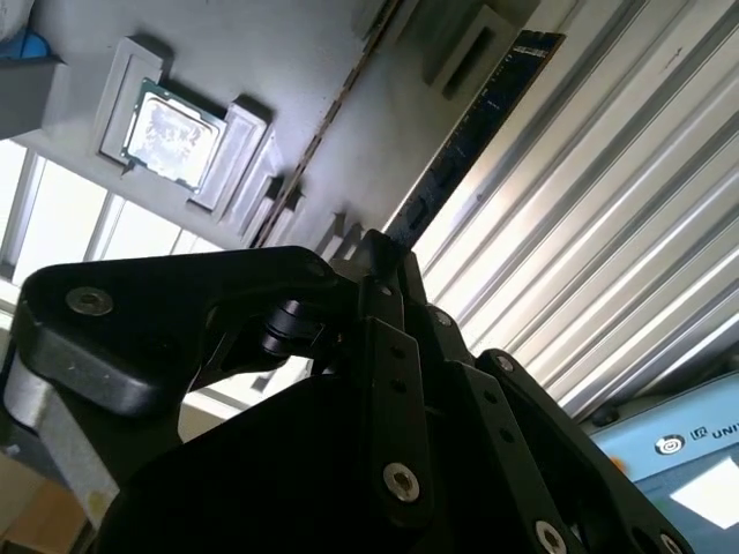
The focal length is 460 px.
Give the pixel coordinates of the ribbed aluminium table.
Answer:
(601, 231)

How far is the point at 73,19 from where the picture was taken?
185 millimetres

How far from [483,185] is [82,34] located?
18.9cm

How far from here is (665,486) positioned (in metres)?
0.30

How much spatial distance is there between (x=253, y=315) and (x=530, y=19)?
0.18 m

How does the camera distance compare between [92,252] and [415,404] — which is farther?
[92,252]

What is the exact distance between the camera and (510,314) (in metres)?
0.27

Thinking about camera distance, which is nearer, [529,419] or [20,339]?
[20,339]

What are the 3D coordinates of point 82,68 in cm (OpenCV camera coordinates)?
(-12.3, -8.9, 19.4)

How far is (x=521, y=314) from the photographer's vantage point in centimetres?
26.8

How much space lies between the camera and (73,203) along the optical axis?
233 mm

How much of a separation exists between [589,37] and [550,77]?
0.071ft

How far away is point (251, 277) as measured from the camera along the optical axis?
3.64 inches

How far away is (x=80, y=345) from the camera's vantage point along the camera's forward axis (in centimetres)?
6.5

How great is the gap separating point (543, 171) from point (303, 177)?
118mm

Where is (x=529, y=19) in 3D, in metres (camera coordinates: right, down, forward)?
(0.068, -0.109, 0.192)

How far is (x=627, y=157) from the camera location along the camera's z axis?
0.22 m

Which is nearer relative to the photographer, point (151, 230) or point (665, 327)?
point (151, 230)
